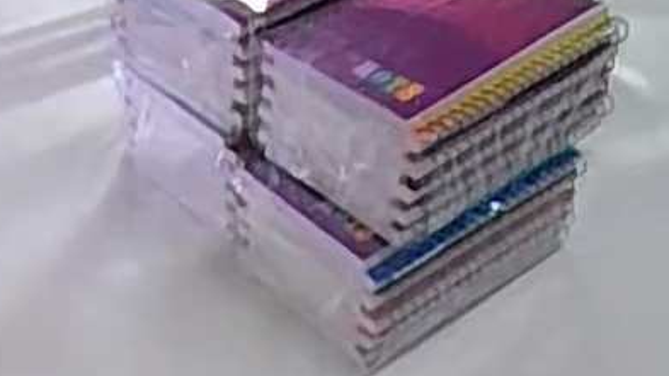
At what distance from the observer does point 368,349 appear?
0.485m

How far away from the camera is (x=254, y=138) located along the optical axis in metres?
0.511

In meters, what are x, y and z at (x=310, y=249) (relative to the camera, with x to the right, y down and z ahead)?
(-0.010, 0.026, 0.493)

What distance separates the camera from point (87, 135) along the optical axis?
23.92 inches

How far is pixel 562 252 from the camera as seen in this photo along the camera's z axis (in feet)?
1.831

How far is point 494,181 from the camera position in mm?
488

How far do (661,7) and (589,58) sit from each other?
0.275 m

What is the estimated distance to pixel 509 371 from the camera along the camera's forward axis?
50.3 cm

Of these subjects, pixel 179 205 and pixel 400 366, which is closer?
pixel 400 366

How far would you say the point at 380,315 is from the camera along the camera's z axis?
0.477 meters

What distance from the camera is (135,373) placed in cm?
49.5

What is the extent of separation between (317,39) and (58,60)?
22.2 centimetres

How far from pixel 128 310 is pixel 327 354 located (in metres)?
0.097

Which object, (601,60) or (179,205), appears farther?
(179,205)

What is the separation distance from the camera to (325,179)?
47.8cm

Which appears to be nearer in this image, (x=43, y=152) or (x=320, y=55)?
(x=320, y=55)

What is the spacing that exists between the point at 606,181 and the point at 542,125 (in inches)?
5.31

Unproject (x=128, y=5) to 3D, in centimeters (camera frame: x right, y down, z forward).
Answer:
(-9.4, -8.3, 54.2)

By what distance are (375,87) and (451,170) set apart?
0.045 meters

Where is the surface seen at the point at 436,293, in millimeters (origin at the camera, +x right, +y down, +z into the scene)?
(44, 45, 495)

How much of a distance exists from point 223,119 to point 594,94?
0.546 feet
